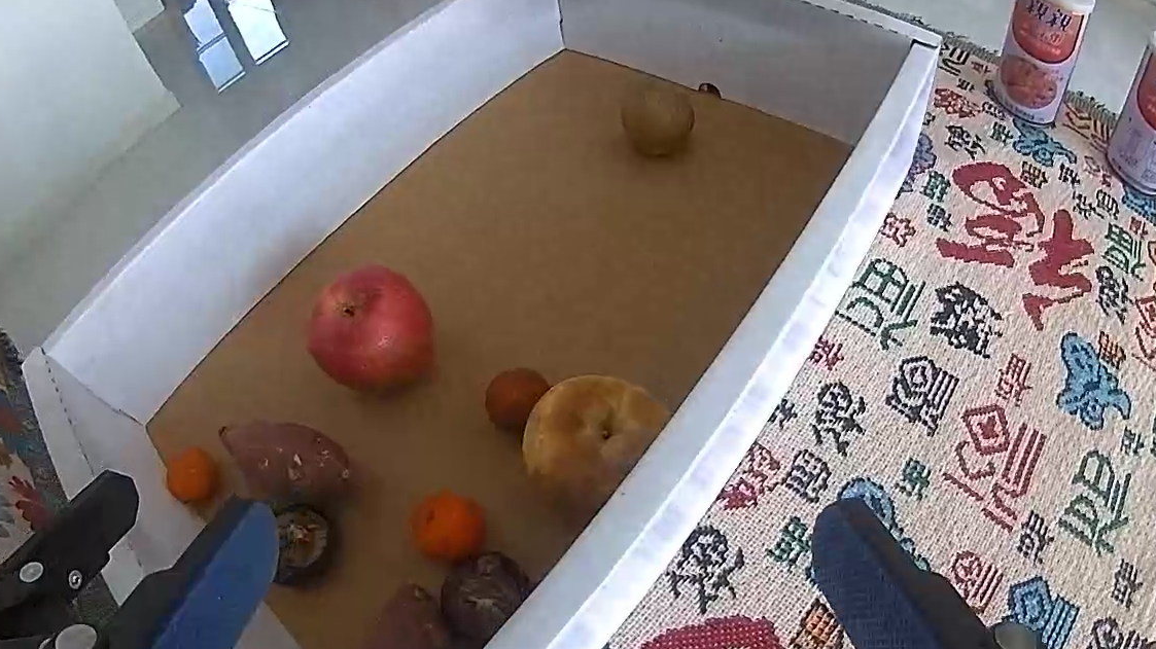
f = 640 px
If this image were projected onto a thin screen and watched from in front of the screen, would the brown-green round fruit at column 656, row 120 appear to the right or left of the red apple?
right
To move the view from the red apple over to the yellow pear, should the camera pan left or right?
right
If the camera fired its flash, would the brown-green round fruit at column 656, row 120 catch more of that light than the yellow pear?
no
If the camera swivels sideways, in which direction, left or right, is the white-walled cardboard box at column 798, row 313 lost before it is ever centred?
left
